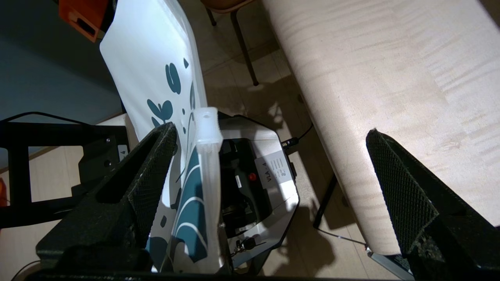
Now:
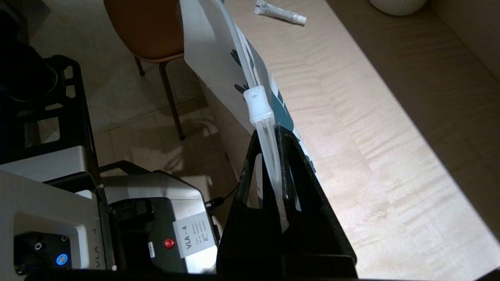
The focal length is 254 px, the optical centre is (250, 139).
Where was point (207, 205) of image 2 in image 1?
[283, 144]
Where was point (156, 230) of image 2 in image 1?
[240, 166]
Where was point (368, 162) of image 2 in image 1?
[445, 94]
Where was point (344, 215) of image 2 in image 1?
[413, 145]
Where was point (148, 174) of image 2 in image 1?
[230, 118]
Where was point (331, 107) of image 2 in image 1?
[406, 39]
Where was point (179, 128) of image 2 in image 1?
[252, 74]
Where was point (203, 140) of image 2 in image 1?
[275, 84]
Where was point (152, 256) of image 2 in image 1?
[239, 187]
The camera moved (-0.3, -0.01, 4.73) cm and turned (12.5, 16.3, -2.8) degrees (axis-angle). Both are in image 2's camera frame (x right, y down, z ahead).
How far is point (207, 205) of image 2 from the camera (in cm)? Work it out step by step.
Match in image 1: (283, 144)
Lens distortion: small
Corrected for the turn = (283, 144) rotated by (-12.5, -16.3, 2.8) degrees = (208, 201)
Parallax in y = 201 - 205 = -4 px, too small to triangulate
Depth by eye ≈ 77.3 cm
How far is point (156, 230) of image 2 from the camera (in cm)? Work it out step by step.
Match in image 1: (240, 166)
Lens distortion: small
Corrected for the turn = (240, 166) rotated by (-12.5, -16.3, 2.8) degrees = (159, 225)
Parallax in y = 225 - 230 = -5 px, too small to triangulate
Depth by eye ≈ 71.0 cm
